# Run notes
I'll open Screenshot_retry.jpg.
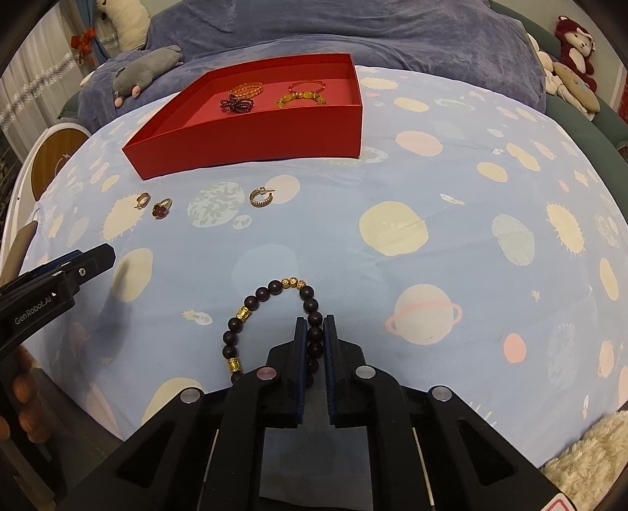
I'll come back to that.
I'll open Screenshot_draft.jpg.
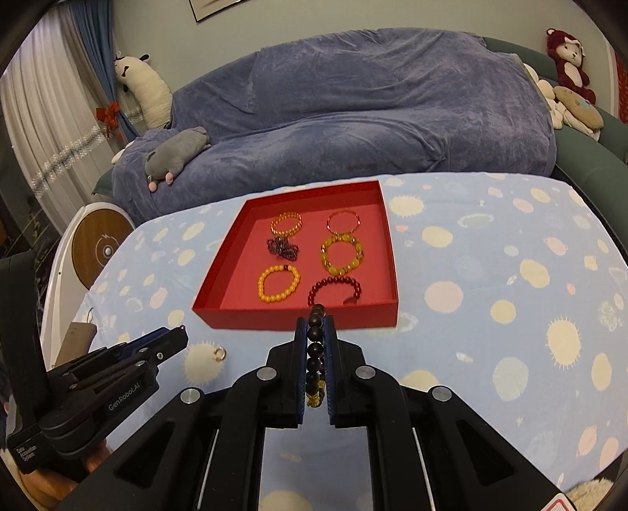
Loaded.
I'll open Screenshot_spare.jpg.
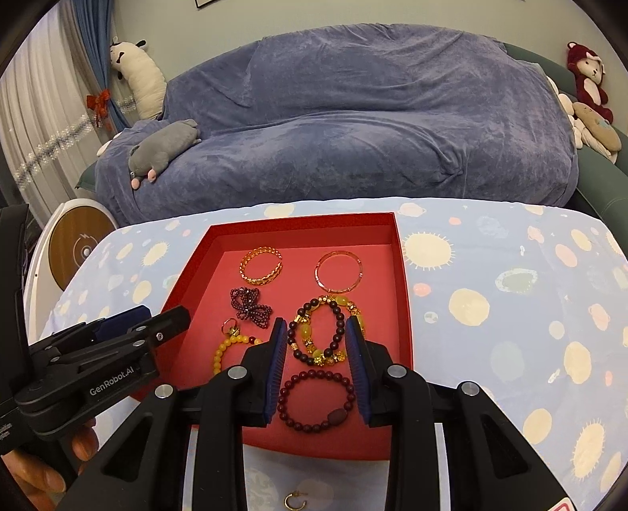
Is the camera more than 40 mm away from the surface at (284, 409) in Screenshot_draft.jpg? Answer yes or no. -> yes
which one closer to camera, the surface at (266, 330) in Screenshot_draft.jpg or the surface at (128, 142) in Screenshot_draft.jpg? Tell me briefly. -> the surface at (266, 330) in Screenshot_draft.jpg
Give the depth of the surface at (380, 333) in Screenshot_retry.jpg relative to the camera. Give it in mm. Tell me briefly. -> 122 mm, roughly.
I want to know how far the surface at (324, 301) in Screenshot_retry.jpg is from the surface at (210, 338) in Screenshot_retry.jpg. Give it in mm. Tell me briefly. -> ~70 mm
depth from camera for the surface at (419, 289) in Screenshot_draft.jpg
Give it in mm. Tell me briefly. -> It's 278 mm away.
